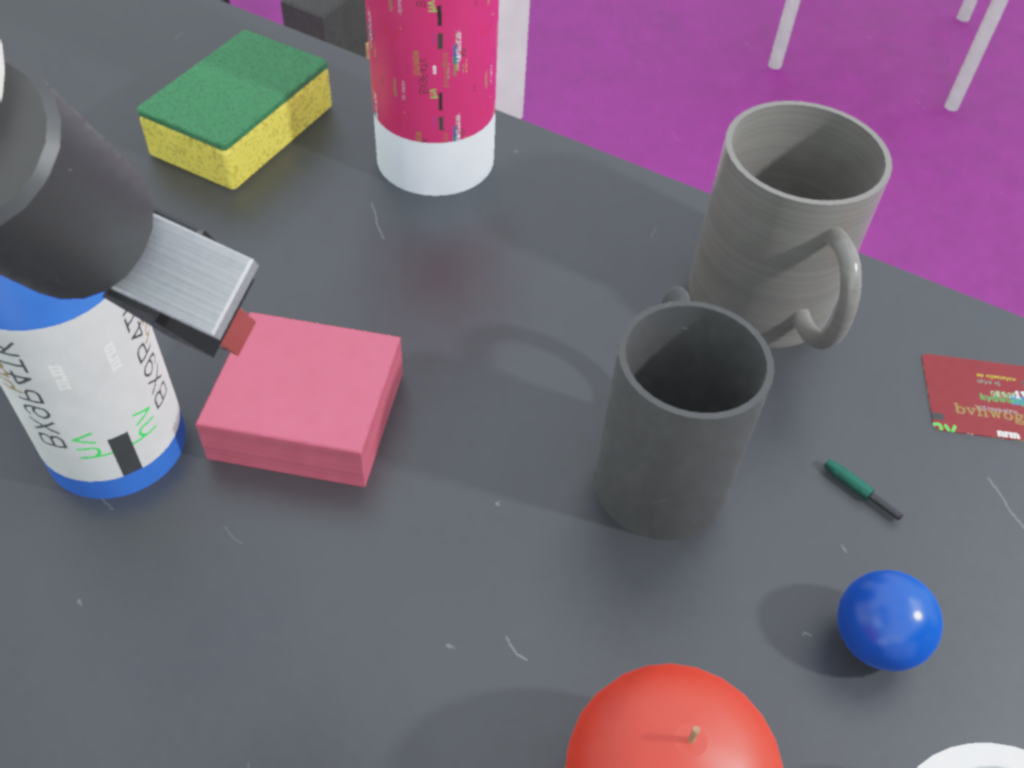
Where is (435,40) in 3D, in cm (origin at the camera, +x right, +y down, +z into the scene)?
(-4.2, -18.8, 54.5)

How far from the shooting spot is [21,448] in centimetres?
49.4

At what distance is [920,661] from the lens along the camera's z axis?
41.8cm

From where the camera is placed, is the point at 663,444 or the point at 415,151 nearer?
the point at 663,444

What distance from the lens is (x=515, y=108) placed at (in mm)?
1971

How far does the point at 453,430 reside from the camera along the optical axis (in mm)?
513

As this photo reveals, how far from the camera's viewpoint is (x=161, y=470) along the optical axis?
1.590 ft

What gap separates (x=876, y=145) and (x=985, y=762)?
0.988ft

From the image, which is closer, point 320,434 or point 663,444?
point 663,444

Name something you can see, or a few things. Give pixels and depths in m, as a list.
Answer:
- box (303, 400): 0.483 m
- sponge (236, 108): 0.617 m

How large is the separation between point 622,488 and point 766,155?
21.9 cm

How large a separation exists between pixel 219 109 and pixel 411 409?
243 mm

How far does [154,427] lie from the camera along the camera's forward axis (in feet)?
1.52

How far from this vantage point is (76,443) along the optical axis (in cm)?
44.3

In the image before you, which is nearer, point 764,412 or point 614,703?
point 614,703

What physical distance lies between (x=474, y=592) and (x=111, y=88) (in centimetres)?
45.6

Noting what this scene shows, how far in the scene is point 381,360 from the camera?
1.643 feet

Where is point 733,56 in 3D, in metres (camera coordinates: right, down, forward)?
(0.490, -0.724, 2.200)
